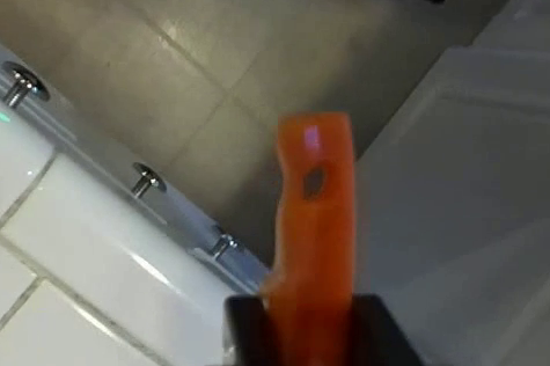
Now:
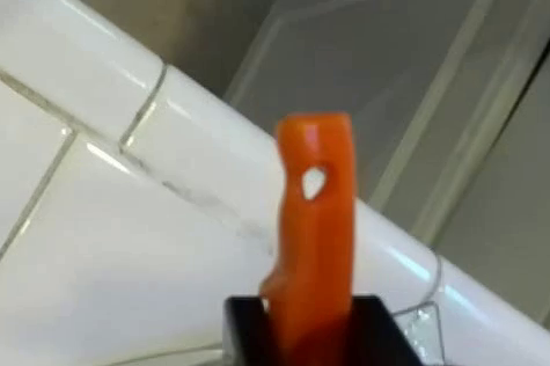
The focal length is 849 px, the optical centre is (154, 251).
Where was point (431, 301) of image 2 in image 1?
out of view
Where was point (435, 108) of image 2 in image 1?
out of view
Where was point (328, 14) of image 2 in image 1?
[490, 102]
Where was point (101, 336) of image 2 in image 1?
out of view
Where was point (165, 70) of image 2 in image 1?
out of view
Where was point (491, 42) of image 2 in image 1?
out of view
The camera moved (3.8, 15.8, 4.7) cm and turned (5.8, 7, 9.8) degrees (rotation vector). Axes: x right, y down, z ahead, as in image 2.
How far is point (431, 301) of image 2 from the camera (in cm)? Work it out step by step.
In image 1: out of view, so can't triangulate
Depth by eye ≈ 38.4 cm
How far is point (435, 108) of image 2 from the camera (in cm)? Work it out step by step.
In image 1: out of view, so can't triangulate
Depth by eye ≈ 70.6 cm
